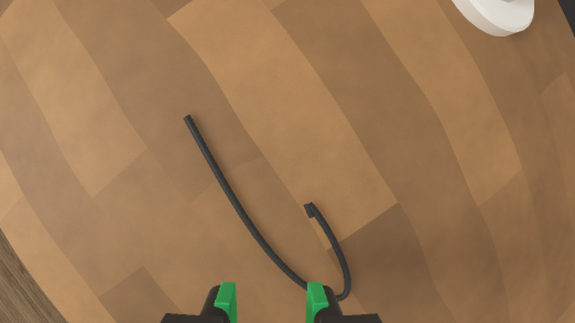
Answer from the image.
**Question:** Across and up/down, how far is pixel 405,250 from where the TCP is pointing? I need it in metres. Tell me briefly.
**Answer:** Move the gripper 0.097 metres to the right and 0.002 metres up.

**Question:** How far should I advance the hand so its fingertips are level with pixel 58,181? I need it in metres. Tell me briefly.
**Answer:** 0.061 metres along the approach axis.

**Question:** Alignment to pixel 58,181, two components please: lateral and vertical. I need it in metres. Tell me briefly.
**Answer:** 0.156 metres to the left and 0.055 metres up to line up with pixel 58,181.

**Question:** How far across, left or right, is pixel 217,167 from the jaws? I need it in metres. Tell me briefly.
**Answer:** About 0.034 metres to the left.

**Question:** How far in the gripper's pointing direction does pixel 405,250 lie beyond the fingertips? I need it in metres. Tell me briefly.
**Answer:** I'd say 0.070 metres.

